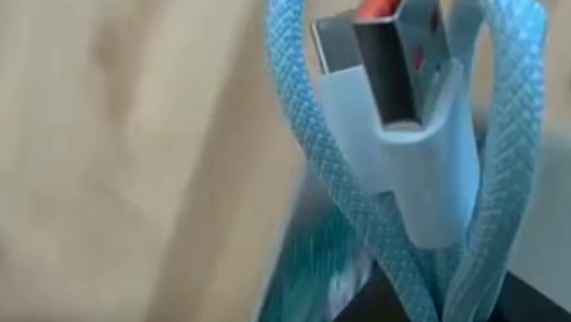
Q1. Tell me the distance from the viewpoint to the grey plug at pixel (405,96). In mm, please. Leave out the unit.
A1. 68

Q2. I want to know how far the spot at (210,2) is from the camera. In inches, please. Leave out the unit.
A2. 11.3

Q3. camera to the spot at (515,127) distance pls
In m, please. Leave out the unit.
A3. 0.063

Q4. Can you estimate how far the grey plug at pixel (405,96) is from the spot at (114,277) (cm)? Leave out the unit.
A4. 27.1

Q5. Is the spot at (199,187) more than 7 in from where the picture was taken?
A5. Yes.

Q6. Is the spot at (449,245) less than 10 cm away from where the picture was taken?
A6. Yes.

